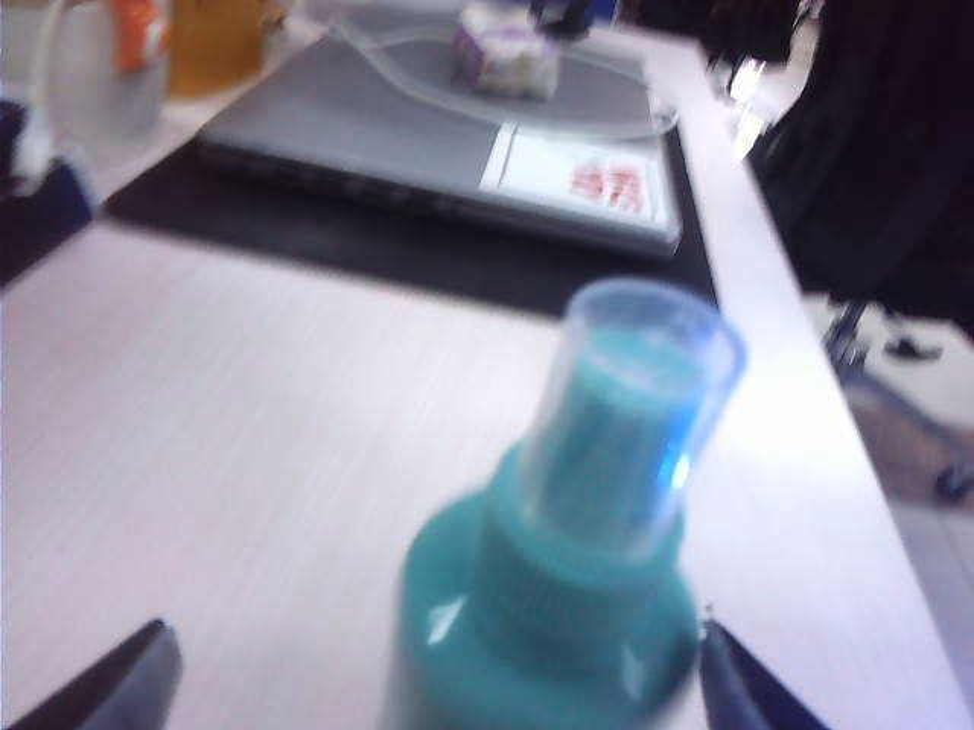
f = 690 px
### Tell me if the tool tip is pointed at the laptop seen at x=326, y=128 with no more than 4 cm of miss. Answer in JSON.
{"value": false}

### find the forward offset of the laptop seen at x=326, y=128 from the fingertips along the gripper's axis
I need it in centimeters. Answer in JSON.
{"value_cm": 27.7}

